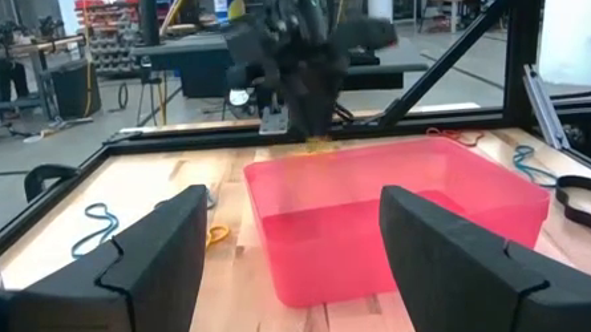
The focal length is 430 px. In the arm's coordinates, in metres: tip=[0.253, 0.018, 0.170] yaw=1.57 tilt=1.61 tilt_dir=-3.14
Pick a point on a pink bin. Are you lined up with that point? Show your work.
Pink bin: pixel (315, 251)
Where the gripper would land if it went straight down: below the picture
Gap right in the picture ≈ 0.021 m
Gap up in the picture ≈ 0.177 m
Picture right, in the arm's axes = (cos(yaw), sin(yaw)) = (cos(1.57), sin(1.57)) = (0.001, 1.000)
Picture up, in the arm's axes = (-sin(yaw), cos(yaw)) = (-1.000, 0.001)
Move = gap right × picture right + gap up × picture up = 0.021 × (0.001, 1.000) + 0.177 × (-1.000, 0.001) = (-0.177, 0.021) m
New position = tip + move = (0.253, 0.018) + (-0.177, 0.021) = (0.076, 0.039) m
Distance to move = √((-0.177)² + 0.021²) = 0.178 m
Lined up (within 0.02 m)? 0.178 ≥ 0.02, so no
